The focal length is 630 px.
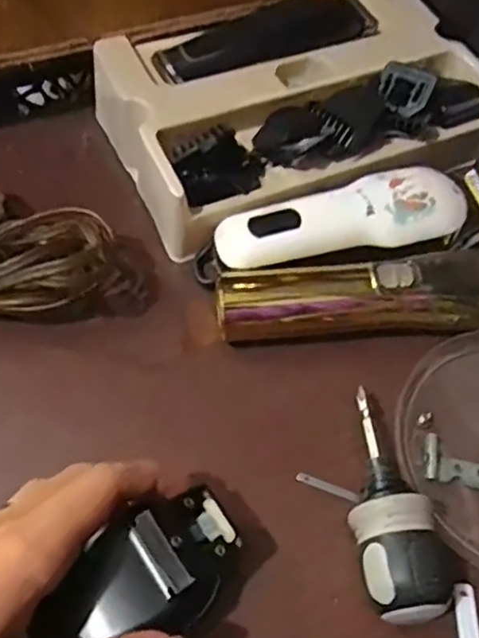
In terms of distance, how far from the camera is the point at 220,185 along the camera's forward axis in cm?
37.5

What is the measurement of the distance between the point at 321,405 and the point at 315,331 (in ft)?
0.13

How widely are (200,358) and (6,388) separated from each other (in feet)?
0.34

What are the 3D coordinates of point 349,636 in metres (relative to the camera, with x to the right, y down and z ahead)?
(0.049, 0.141, 0.276)

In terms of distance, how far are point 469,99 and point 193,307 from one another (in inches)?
8.60

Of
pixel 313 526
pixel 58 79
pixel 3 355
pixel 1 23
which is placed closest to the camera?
pixel 313 526

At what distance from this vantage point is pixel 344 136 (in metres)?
0.38

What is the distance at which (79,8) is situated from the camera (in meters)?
0.39

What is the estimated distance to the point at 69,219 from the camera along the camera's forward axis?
347 mm

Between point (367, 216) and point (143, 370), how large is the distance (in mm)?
150

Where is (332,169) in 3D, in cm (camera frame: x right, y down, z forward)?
(5.6, -9.0, 38.2)

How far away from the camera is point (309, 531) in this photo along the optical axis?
301mm

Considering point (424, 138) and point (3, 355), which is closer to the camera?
point (3, 355)

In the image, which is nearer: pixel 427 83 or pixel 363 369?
pixel 363 369

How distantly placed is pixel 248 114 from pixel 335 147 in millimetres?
57

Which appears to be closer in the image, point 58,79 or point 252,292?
point 252,292

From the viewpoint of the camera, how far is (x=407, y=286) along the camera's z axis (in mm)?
333

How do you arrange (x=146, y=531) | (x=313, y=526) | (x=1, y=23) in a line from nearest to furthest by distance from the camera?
(x=146, y=531) < (x=313, y=526) < (x=1, y=23)

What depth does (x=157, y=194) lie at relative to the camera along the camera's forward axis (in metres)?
0.38

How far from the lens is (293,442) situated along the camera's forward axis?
324mm

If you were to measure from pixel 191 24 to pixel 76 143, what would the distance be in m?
0.11

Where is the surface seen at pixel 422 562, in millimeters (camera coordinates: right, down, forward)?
(76, 101, 258)

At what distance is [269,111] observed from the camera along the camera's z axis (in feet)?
1.29
